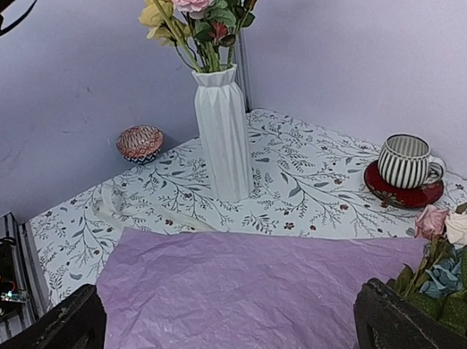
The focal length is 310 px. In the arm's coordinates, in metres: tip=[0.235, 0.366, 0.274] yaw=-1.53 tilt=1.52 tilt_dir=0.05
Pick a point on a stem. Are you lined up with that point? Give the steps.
Stem: pixel (169, 24)
Going straight down, the gripper lands: below the image
Error right in the image ≈ -0.078 m
Error up in the image ≈ 0.421 m
Image right, in the arm's axes = (cos(yaw), sin(yaw)) = (cos(-1.53), sin(-1.53)) = (0.041, -0.999)
Image up, in the arm's axes = (-sin(yaw), cos(yaw)) = (0.999, 0.041)
Move = error right * image right + error up * image up = -0.078 * (0.041, -0.999) + 0.421 * (0.999, 0.041) = (0.417, 0.095) m
Goal = tip + move = (0.235, 0.366) + (0.417, 0.095) = (0.652, 0.461) m
Distance to move = sqrt(0.417^2 + 0.095^2) = 0.428 m
Lined up (within 0.02 m)? 0.428 >= 0.02, so no
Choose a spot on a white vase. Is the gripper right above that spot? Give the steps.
White vase: pixel (219, 100)
Going straight down, the gripper lands: below the image
Error right in the image ≈ -0.019 m
Error up in the image ≈ 0.380 m
Image right, in the arm's axes = (cos(yaw), sin(yaw)) = (cos(-1.53), sin(-1.53)) = (0.041, -0.999)
Image up, in the arm's axes = (-sin(yaw), cos(yaw)) = (0.999, 0.041)
Move = error right * image right + error up * image up = -0.019 * (0.041, -0.999) + 0.380 * (0.999, 0.041) = (0.379, 0.035) m
Goal = tip + move = (0.235, 0.366) + (0.379, 0.035) = (0.614, 0.401) m
Distance to move = sqrt(0.379^2 + 0.035^2) = 0.381 m
Lined up (within 0.02 m)? 0.381 >= 0.02, so no
